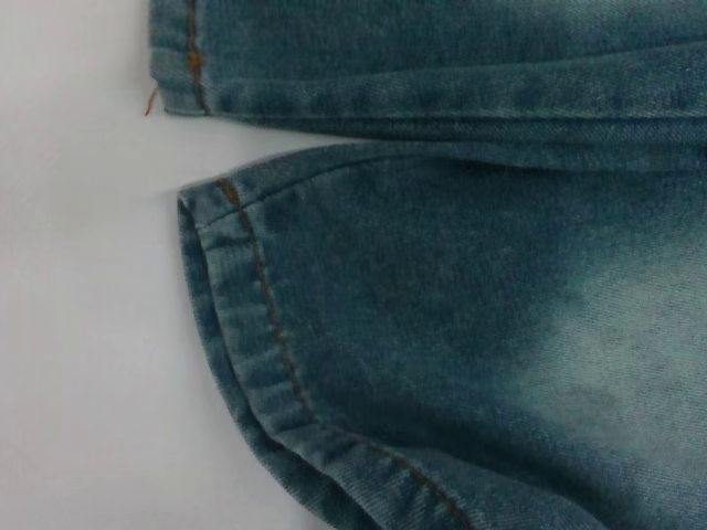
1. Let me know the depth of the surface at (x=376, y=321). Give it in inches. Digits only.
7.8
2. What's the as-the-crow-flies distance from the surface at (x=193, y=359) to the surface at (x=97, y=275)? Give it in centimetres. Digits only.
3.8
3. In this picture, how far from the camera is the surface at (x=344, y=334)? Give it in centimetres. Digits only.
19.8
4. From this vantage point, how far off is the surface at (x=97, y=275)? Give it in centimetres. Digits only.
20.3
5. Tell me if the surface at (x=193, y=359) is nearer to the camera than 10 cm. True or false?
false
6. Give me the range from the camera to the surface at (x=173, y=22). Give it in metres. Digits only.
0.205
